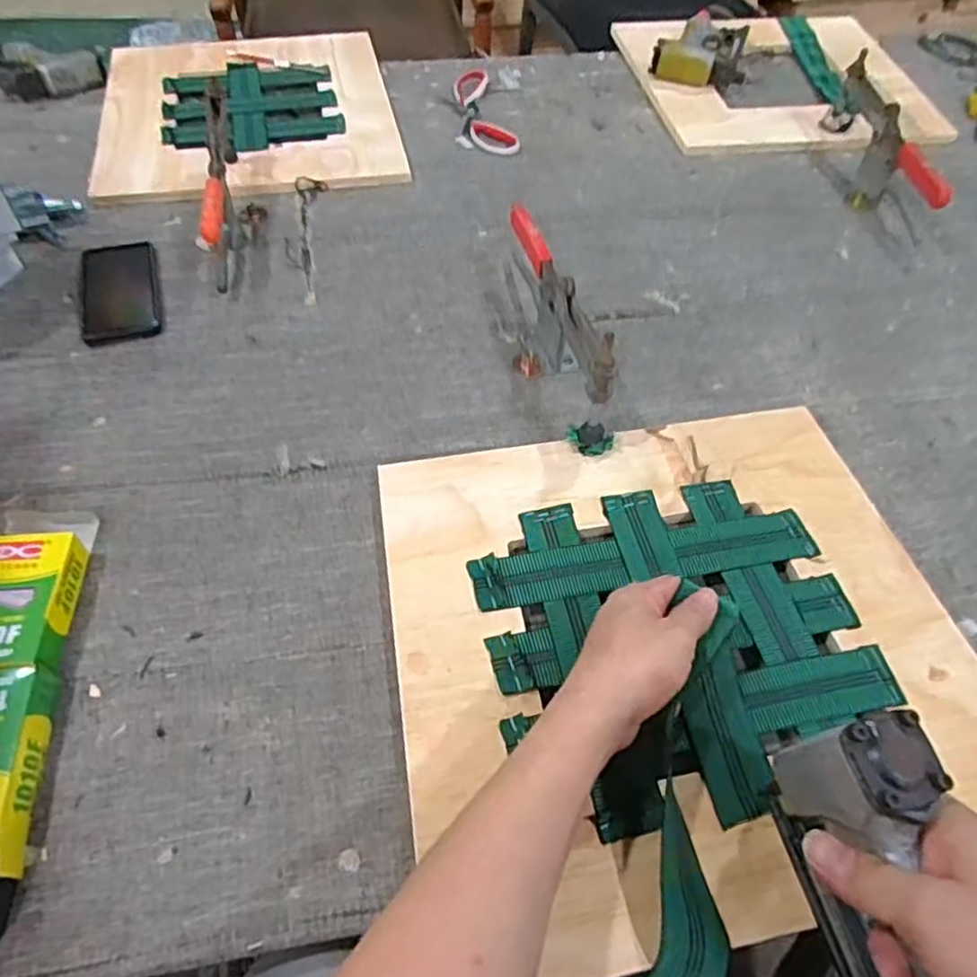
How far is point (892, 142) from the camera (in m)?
0.880
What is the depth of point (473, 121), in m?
1.031
